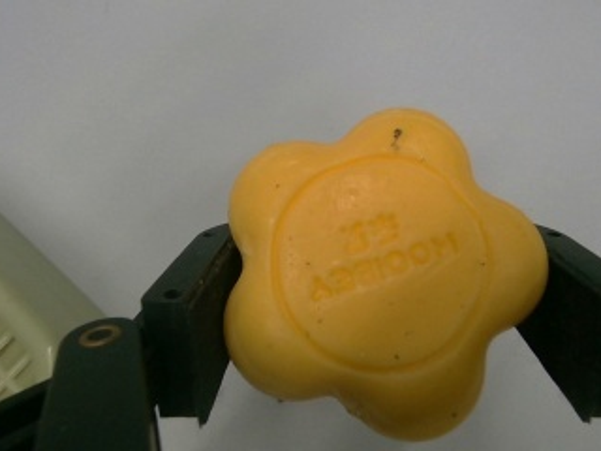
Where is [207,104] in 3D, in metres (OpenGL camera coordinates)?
(-0.037, 0.048, -0.165)

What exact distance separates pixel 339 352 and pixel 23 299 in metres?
0.101

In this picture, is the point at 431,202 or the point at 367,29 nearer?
the point at 431,202

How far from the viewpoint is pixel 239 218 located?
7.9cm

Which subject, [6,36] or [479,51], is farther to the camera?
[6,36]

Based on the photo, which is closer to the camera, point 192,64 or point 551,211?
point 551,211

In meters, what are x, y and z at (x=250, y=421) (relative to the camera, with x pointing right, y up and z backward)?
(-0.016, -0.065, -0.135)

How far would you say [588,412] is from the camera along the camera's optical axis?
0.221ft

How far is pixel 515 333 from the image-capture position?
0.133 m

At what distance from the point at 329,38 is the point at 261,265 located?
0.128 metres

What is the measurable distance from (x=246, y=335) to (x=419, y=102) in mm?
122

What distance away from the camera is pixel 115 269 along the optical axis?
0.502 feet

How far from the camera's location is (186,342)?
0.068 m

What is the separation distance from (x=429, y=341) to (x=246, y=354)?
31 millimetres

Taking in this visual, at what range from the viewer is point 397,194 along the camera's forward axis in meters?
0.068

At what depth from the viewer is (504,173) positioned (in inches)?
5.74

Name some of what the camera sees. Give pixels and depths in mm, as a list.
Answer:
- orange flower-shaped soap [385, 277]: 67 mm

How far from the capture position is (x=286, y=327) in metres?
0.068
